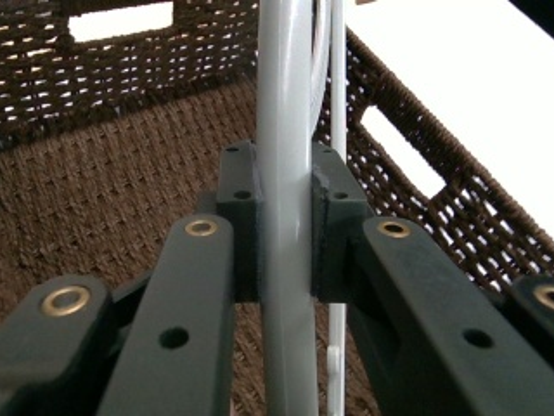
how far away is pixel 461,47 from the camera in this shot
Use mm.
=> 539
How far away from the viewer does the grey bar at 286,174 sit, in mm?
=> 92
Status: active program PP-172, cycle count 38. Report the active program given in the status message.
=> PP-172
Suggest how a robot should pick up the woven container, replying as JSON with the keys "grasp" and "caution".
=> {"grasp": "hold it by the rim or through a handle opening", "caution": "keep it level and avoid snagging the woven strands"}
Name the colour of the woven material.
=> Brown
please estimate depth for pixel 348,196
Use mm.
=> 88
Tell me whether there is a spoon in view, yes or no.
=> No, there isn't.
